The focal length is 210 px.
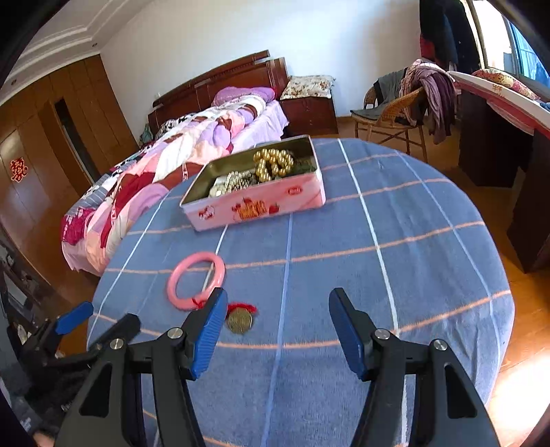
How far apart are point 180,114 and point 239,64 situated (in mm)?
988

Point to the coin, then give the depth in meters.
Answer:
(240,320), 0.174 meters

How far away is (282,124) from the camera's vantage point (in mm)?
1803

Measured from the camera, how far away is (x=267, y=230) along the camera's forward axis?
257mm

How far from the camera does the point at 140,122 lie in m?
2.51

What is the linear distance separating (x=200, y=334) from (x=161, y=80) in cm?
333.9

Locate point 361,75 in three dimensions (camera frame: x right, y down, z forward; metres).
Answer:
(0.901, -1.740, 1.646)

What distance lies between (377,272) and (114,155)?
3671 millimetres

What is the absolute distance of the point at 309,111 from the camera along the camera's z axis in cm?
180.0

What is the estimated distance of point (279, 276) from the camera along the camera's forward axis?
0.20 meters

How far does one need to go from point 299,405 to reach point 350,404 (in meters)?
0.04

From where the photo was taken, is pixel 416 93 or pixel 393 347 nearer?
pixel 393 347

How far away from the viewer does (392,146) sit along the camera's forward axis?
4.713 feet

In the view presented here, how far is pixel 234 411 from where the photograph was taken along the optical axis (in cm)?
11.5

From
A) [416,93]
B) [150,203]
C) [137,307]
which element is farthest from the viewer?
[416,93]

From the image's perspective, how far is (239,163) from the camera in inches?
14.88

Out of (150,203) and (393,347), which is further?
(150,203)

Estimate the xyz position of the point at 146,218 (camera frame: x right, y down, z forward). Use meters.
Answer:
(-0.263, -0.037, 0.365)
